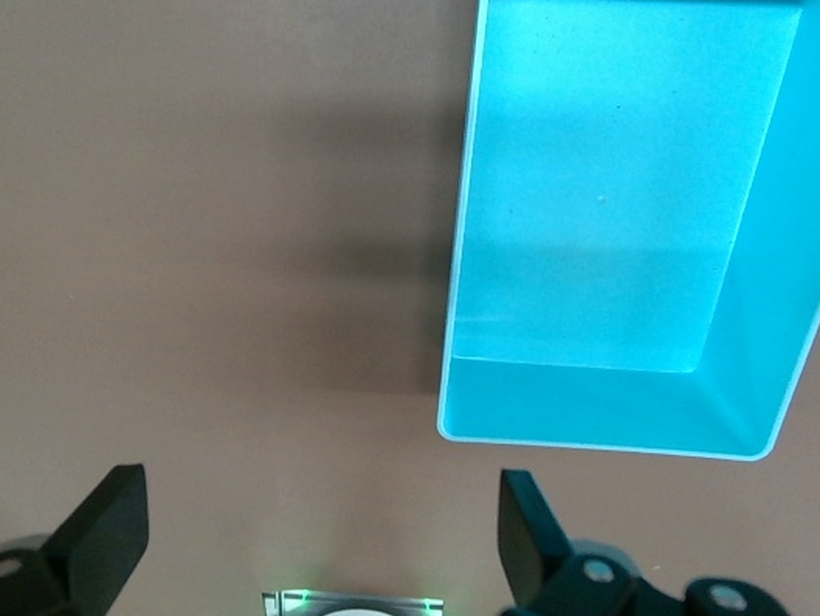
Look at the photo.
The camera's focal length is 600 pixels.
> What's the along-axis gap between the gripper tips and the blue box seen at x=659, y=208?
Approximately 31.3 cm
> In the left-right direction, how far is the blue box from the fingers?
Right by 24.3 cm
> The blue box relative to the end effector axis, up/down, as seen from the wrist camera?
Up by 6.9 cm
